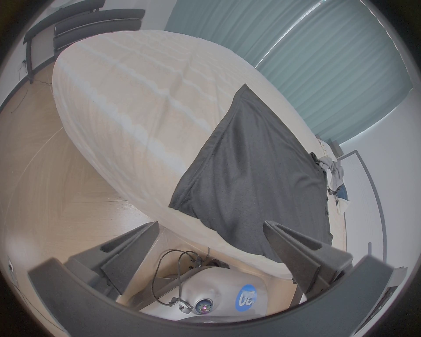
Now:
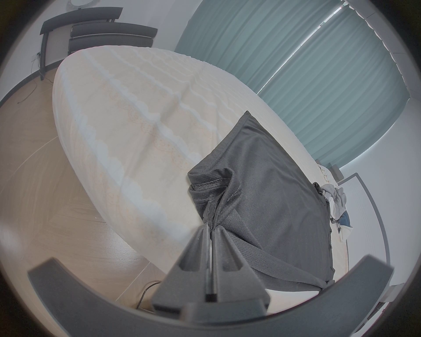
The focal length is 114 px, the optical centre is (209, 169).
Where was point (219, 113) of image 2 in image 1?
[218, 86]
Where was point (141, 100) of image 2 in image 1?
[149, 79]
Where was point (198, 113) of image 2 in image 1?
[200, 87]
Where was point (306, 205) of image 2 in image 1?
[301, 170]
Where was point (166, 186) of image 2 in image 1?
[182, 142]
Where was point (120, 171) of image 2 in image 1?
[145, 134]
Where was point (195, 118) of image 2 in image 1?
[197, 91]
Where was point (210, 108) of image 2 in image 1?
[210, 82]
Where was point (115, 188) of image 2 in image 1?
[142, 147]
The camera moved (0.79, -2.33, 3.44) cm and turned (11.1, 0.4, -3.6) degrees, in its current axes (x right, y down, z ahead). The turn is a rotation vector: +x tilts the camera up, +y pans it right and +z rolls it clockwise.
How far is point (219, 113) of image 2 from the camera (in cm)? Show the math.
Same point in image 1: (218, 86)
Lens distortion: too large to triangulate
Depth by eye: about 23.5 cm
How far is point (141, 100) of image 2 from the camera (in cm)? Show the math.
Same point in image 1: (149, 79)
Lens distortion: too large to triangulate
Depth by eye: about 13.1 cm
